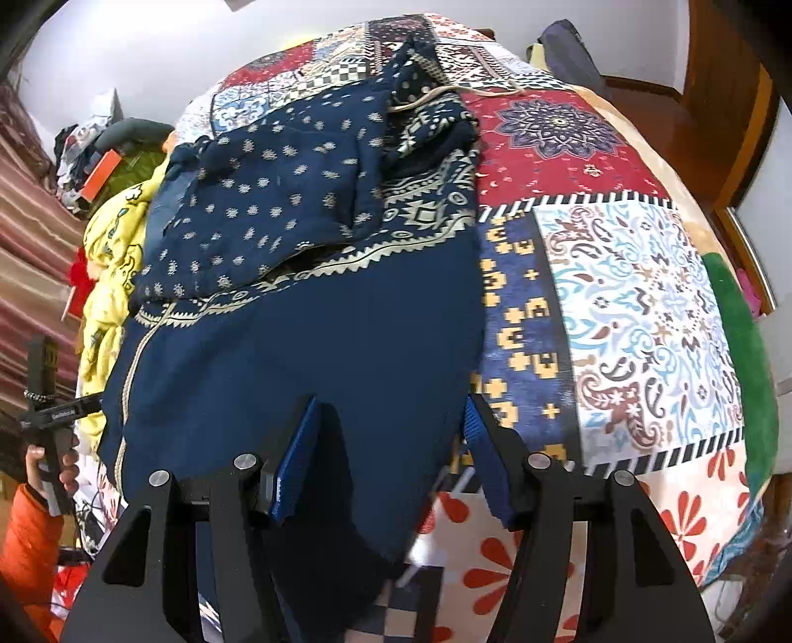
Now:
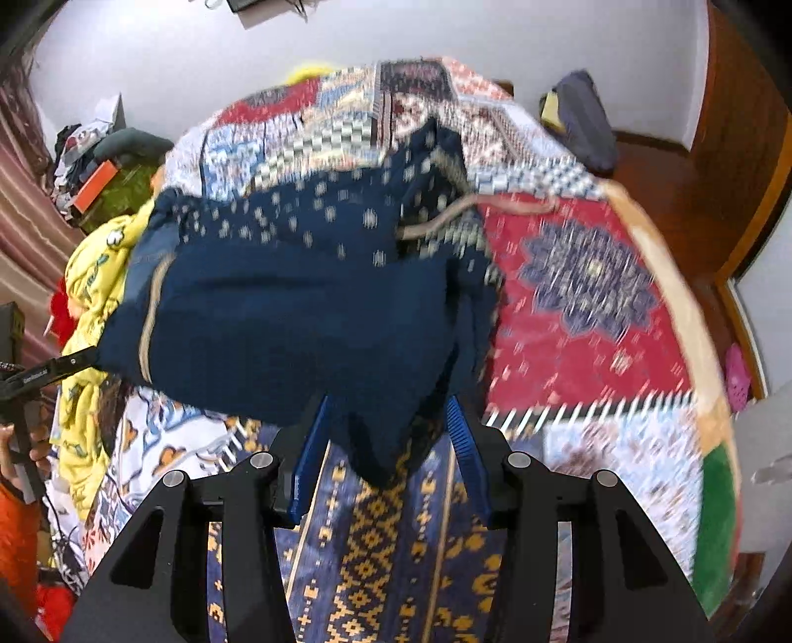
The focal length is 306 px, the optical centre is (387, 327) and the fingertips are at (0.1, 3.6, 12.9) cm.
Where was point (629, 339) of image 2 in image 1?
[597, 157]
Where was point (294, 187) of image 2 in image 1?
[304, 100]
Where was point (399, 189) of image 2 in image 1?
[389, 82]
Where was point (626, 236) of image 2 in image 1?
[590, 109]
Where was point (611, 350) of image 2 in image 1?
[582, 163]
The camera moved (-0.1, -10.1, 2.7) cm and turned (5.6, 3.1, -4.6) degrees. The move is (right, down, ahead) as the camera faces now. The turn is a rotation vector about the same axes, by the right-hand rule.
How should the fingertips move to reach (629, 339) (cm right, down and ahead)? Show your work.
Same point in image 1: (597, 157)
Lens distortion: too large to triangulate
Depth by eye ~ 14.7 cm
Right of the camera ~ 15.2 cm
Down from the camera ~ 0.7 cm
From the fingertips = (right, down, depth) - fingertips = (15.2, 0.7, 14.7) - (0.1, 3.6, 12.9) = (15.1, -2.9, 1.8) cm
Is that point where the fingertips would close? no
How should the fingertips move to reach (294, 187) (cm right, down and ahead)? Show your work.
Same point in image 1: (304, 100)
Lens distortion: too large to triangulate
Depth by eye ~ 24.8 cm
Right of the camera ~ -8.4 cm
Down from the camera ~ -12.8 cm
From the fingertips = (right, down, depth) - fingertips = (-8.4, -12.8, 24.8) - (0.1, 3.6, 12.9) = (-8.5, -16.4, 11.9) cm
Is that point where the fingertips would close? no
